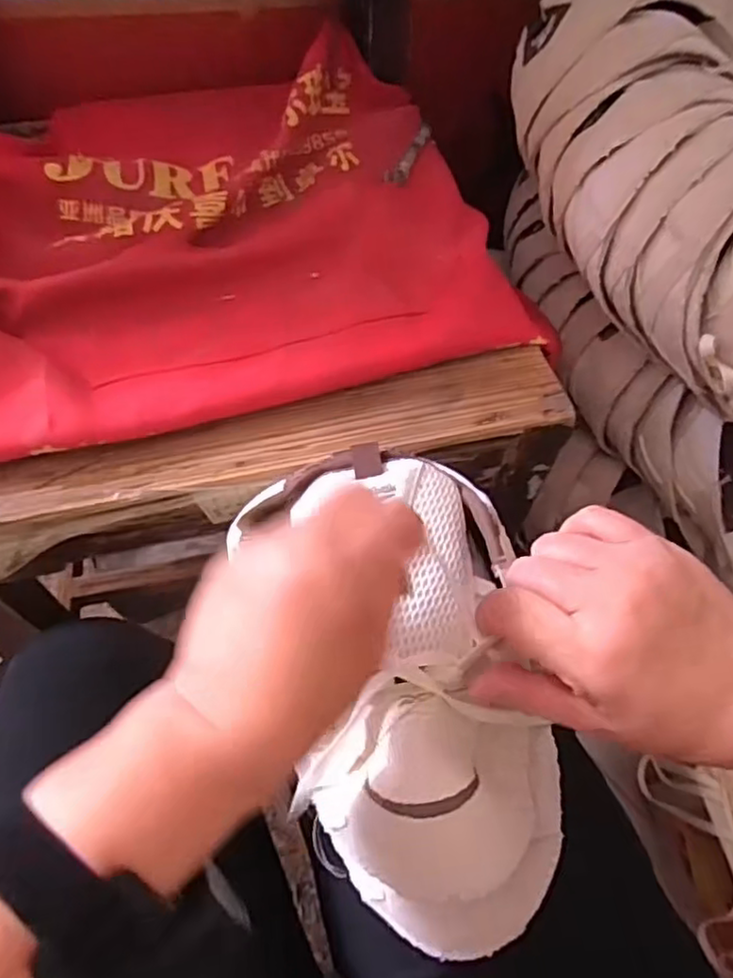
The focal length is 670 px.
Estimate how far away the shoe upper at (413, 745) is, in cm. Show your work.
Edges: (345, 451), (472, 960)
Actual size ≈ 26.2 cm
Size in the image = √((472 - 345)² + (960 - 451)²) = 525 px
Distance from the camera = focal length × actual size / size in the image = 670 × 26.2 / 525 = 33.4 cm
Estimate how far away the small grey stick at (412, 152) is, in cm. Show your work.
Edges: (429, 126), (388, 183)
Actual size ≈ 5.5 cm
Size in the image = √((429 - 388)² + (183 - 126)²) = 70 px
Distance from the camera = focal length × actual size / size in the image = 670 × 5.5 / 70 = 52.6 cm
